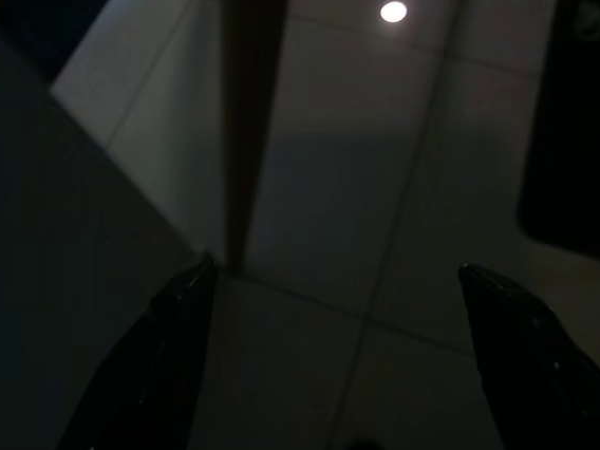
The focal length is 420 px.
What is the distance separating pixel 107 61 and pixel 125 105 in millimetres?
119

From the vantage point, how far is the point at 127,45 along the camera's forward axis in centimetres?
90.9

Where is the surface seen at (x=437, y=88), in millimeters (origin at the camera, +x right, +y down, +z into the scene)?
(279, -276, 846)

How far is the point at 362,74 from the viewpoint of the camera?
0.861 m

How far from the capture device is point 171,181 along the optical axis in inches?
31.82

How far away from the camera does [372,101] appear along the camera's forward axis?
33.46 inches

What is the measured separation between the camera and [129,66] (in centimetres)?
89.4

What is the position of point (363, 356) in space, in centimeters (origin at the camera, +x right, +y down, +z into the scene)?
(10.6, 21.8, 69.4)

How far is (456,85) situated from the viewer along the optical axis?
0.844 metres

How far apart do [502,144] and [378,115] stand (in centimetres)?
24.7

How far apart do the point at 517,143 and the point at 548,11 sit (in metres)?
0.320

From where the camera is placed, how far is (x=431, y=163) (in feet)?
2.655

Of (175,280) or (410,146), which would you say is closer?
(175,280)

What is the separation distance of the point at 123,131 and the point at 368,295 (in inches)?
22.73

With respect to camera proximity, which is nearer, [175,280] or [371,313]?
[175,280]

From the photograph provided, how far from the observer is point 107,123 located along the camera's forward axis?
33.70 inches

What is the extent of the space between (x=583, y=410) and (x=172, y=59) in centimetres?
96.3

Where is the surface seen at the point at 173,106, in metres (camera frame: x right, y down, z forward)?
(-0.255, -0.240, 0.858)

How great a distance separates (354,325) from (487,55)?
616 millimetres

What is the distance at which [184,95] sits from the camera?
86.3 centimetres
